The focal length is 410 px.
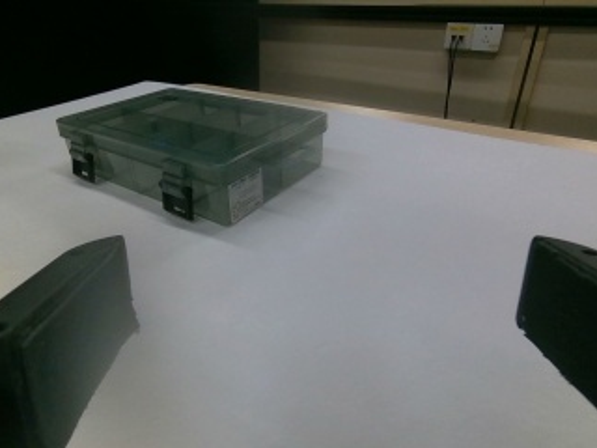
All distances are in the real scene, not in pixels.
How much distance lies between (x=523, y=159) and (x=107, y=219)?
0.348 meters

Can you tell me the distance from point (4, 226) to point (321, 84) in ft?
5.070

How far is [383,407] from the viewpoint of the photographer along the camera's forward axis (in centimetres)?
15.9

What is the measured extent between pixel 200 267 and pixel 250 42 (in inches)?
52.34

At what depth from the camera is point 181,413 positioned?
15.8cm

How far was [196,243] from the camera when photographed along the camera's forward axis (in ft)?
0.849

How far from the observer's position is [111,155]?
1.023 ft

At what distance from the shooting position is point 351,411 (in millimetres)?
158

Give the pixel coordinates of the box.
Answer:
(191, 148)

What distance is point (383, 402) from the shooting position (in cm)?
16.2

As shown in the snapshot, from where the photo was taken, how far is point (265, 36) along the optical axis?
170.0 centimetres

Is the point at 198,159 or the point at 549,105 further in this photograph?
the point at 549,105

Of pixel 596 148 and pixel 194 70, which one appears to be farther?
pixel 194 70

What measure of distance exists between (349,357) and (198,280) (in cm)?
9.6

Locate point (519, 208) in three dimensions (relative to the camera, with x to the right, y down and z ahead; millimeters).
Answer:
(156, -11, 290)

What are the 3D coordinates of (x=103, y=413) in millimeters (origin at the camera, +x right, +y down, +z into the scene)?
(-78, 75, 158)

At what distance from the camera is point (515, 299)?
0.210 meters

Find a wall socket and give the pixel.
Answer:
(472, 34)

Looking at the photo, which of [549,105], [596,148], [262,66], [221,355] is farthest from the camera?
[262,66]
